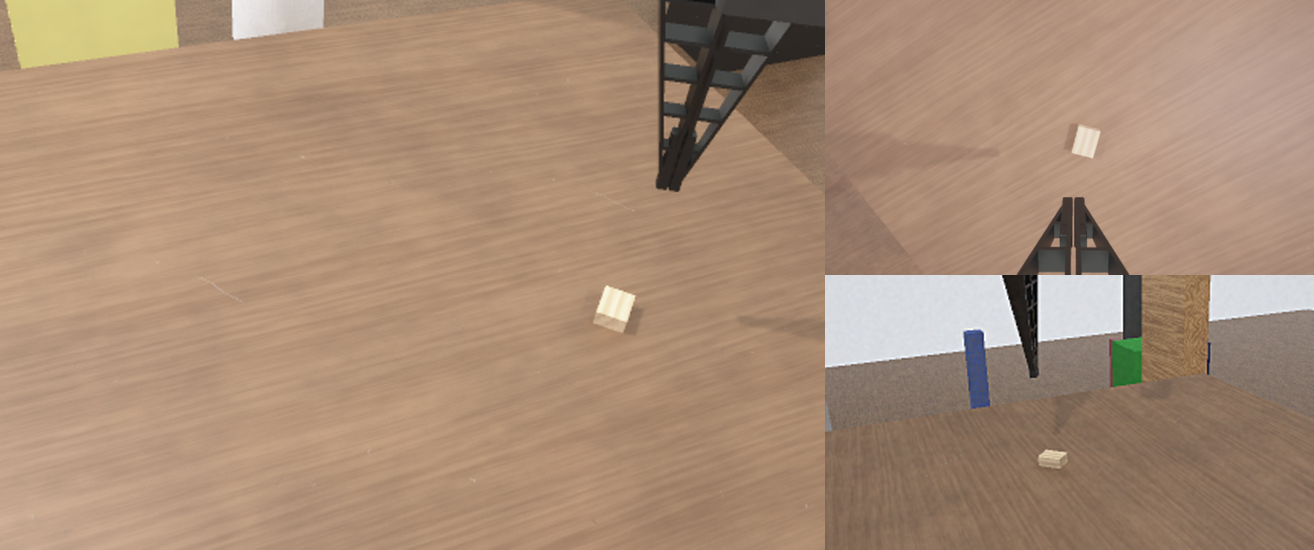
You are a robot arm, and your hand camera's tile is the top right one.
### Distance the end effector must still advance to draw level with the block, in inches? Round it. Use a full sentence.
Projected onto the approach axis, the distance from the fingertips to the block comes to 3 in.

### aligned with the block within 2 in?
Yes.

